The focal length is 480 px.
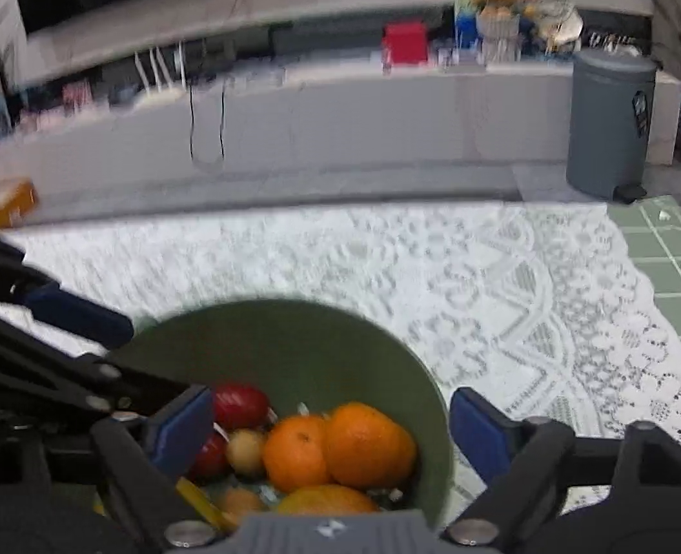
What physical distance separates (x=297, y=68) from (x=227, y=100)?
0.282 m

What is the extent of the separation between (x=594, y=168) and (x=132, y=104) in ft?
5.124

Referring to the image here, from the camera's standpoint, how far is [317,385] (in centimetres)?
27.2

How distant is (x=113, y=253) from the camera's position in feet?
1.626

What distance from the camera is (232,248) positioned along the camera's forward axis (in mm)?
469

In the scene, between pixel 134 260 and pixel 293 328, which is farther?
pixel 134 260

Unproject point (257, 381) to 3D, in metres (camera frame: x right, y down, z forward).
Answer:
(-0.050, 0.062, 0.283)

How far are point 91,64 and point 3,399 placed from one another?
6.773ft

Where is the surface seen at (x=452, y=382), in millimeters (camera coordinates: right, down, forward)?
(72, 68, 302)

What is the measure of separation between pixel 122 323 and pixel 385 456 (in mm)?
133

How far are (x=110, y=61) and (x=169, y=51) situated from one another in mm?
314

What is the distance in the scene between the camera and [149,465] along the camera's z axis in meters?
0.073

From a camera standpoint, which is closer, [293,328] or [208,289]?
[293,328]

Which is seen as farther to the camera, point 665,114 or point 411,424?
point 665,114

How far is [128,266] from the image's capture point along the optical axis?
18.45 inches

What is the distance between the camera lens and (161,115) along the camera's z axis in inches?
59.98

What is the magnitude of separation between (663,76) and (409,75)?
878 mm

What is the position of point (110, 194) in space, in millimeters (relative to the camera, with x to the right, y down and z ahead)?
(-891, -321, 1713)

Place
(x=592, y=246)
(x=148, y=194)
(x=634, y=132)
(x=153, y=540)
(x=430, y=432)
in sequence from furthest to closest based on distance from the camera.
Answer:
1. (x=148, y=194)
2. (x=634, y=132)
3. (x=592, y=246)
4. (x=430, y=432)
5. (x=153, y=540)

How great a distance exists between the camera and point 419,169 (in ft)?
4.943

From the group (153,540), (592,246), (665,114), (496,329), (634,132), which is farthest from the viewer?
(665,114)

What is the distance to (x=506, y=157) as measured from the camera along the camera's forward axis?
1.467m

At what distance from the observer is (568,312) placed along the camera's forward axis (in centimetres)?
33.6
